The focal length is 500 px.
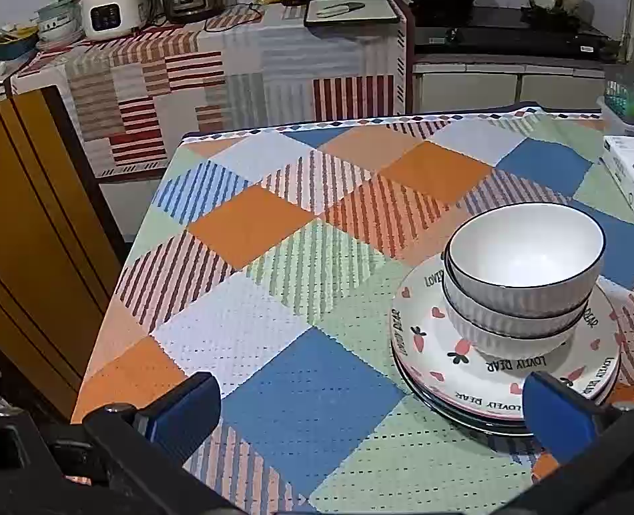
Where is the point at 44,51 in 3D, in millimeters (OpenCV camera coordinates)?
(-1043, -766, 1567)

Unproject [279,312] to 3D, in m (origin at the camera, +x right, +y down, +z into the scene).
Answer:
(-0.037, 0.054, 0.490)

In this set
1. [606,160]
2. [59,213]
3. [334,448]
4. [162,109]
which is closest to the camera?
[334,448]

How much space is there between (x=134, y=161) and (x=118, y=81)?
0.938ft

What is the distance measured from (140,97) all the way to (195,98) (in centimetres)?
18.7

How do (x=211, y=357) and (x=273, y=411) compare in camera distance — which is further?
(x=211, y=357)

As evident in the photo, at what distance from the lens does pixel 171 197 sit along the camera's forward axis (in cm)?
67.9

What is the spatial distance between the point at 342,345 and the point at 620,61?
1314 mm

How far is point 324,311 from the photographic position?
19.13 inches

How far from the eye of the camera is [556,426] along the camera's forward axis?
0.11 m

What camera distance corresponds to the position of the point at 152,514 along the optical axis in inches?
2.46

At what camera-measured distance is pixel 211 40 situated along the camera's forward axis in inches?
53.60

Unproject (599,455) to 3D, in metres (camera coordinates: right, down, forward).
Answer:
(0.047, 0.034, 0.070)

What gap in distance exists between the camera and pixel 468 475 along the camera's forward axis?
13.26 inches

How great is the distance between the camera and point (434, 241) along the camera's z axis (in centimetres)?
55.1

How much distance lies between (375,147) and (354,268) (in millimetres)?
270

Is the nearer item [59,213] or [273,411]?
[273,411]

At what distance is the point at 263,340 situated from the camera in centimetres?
46.5

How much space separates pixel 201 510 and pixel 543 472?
13.57 inches

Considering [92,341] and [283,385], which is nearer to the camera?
[283,385]

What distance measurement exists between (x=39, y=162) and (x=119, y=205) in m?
1.10

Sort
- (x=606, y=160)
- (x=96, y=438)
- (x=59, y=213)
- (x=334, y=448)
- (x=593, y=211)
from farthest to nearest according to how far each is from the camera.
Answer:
(x=59, y=213) > (x=606, y=160) > (x=593, y=211) > (x=334, y=448) > (x=96, y=438)

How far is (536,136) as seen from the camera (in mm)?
718
